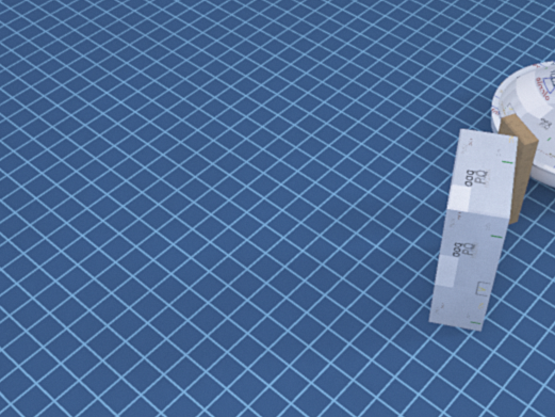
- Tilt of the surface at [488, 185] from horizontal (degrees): 0
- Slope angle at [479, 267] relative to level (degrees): 90
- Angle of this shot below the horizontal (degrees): 48
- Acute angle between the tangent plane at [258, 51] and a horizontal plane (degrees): 0
